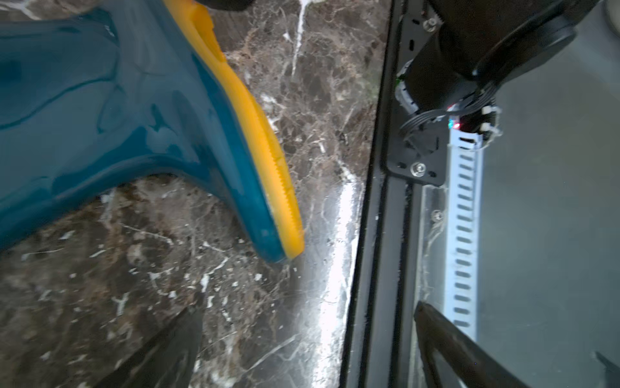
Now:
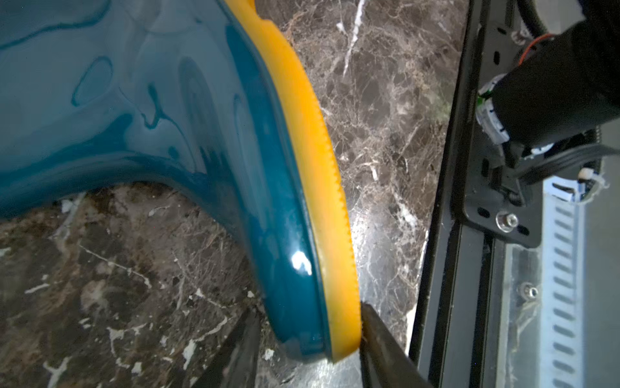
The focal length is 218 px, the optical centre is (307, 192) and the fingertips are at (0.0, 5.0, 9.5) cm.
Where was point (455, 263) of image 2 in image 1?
[385, 204]
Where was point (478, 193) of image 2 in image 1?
[398, 151]
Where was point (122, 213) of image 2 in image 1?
[144, 199]
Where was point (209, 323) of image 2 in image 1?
[215, 262]
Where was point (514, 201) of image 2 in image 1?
[424, 154]
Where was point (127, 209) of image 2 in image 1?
[147, 195]
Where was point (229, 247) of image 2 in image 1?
[222, 212]
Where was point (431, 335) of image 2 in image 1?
[370, 254]
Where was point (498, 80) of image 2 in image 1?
[409, 65]
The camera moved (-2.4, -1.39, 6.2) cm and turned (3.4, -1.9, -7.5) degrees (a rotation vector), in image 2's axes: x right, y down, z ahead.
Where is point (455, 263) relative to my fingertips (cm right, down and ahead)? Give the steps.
In image 1: (385, 204)
Lens distortion: small
With the camera's turn undone = (385, 204) rotated by (-3.4, 1.9, 7.5) degrees = (391, 228)
Shift in x = 391 - 455 = -64 px
Pixels from centre = 391 - 307 = 84 px
Depth = (focal length × move right - pixels from centre × move ahead) / shift = (218 × (-2.4) - 84 × 6.2) / (-64) = (-523.2 - 520.8) / (-64) = -1044 / (-64) = 16.3 cm
Right of the camera ≈ 11.2 cm
Down from the camera ≈ 4.9 cm
Offset = (right, down, depth) - fingertips = (11.2, 4.9, 16.3) - (0.0, 5.0, 9.5) = (11.2, -0.1, 6.8) cm
Would closing now pinch that exact spot? no
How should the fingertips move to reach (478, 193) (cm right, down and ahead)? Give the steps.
In image 1: (398, 151)
Lens distortion: small
With the camera's turn undone = (398, 151) rotated by (-3.4, 1.9, 7.5) degrees = (410, 176)
Shift in x = 410 - 478 = -68 px
Pixels from centre = 410 - 307 = 103 px
Depth = (focal length × move right - pixels from centre × move ahead) / shift = (218 × (-2.4) - 103 × 6.2) / (-68) = (-523.2 - 638.6) / (-68) = -1161.8 / (-68) = 17.1 cm
Right of the camera = (x - centre x) × depth / focal length = (478 - 307) × 17.1 / 218 = 13.4 cm
Down from the camera = (y - centre y) × depth / focal length = (193 - 192) × 17.1 / 218 = 0.1 cm
Offset = (right, down, depth) - fingertips = (13.4, 0.1, 17.1) - (0.0, 5.0, 9.5) = (13.4, -4.9, 7.6) cm
Would closing now pinch that exact spot? no
